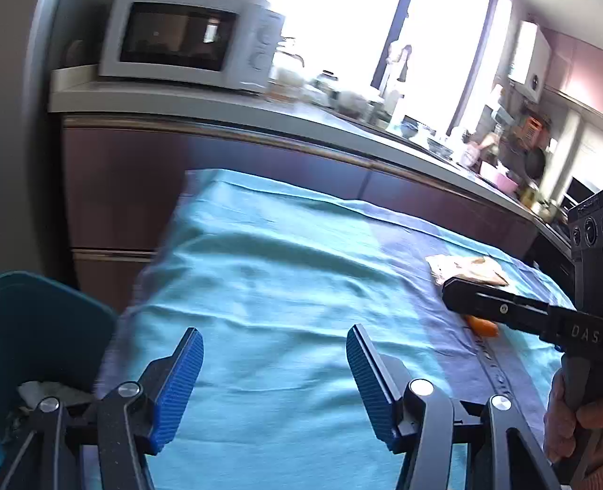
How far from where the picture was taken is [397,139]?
122.5 cm

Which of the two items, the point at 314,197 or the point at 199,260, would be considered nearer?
the point at 199,260

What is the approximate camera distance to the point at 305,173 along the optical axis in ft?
2.15

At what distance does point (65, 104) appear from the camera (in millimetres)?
353

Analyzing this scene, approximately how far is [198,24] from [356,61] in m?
0.89

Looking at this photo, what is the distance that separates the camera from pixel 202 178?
38.3cm

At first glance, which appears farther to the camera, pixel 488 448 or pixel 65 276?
pixel 65 276

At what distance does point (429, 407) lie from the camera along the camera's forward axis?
0.07 metres

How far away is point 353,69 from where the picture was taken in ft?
3.91

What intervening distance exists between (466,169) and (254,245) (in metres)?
1.60

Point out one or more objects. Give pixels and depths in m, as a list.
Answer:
- teal cloth (271, 292): 0.229 m
- gold wrapper (466, 268): 0.342 m
- white microwave (186, 39): 0.534 m
- counter (271, 117): 0.551 m

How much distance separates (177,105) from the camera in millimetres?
461

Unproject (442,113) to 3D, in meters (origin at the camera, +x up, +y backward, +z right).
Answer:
(0.831, -1.545, 0.901)

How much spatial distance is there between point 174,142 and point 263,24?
39.8 centimetres

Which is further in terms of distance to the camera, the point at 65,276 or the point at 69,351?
the point at 65,276

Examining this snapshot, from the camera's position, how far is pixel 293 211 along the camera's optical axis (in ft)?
1.19

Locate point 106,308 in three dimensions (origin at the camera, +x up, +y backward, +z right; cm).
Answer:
(-5.4, -20.8, -17.0)

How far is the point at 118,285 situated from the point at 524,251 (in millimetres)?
1979
